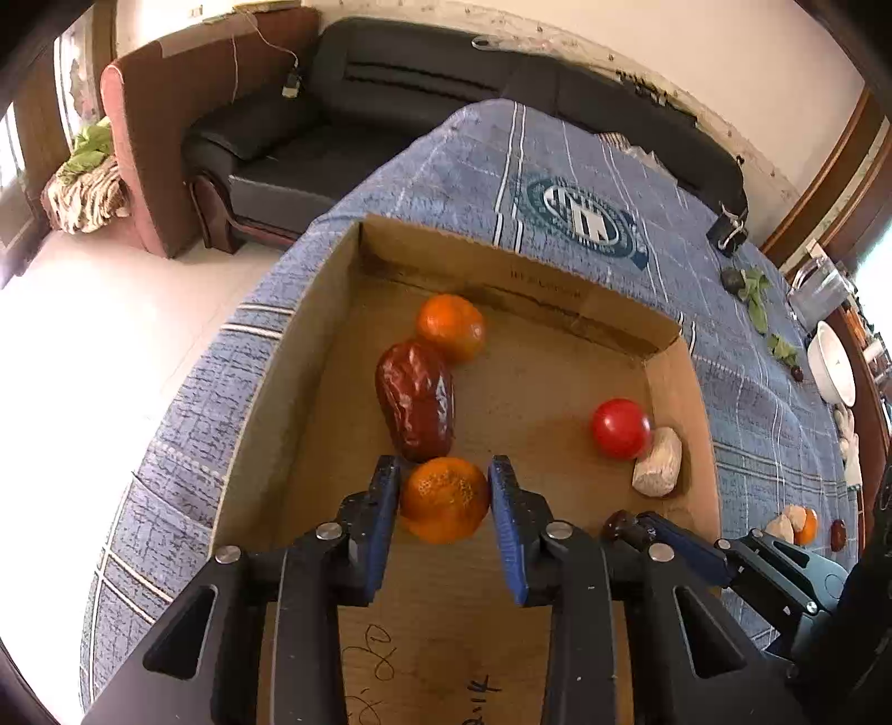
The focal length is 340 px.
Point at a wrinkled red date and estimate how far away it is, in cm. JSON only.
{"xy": [416, 407], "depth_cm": 12.4}
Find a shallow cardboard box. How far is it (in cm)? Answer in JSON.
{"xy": [558, 290], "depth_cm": 17.6}
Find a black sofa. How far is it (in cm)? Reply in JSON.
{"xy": [391, 101], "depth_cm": 93.8}
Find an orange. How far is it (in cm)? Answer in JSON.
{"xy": [445, 499], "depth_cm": 10.4}
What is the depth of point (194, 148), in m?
0.733
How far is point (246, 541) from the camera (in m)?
0.091
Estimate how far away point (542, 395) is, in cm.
16.9
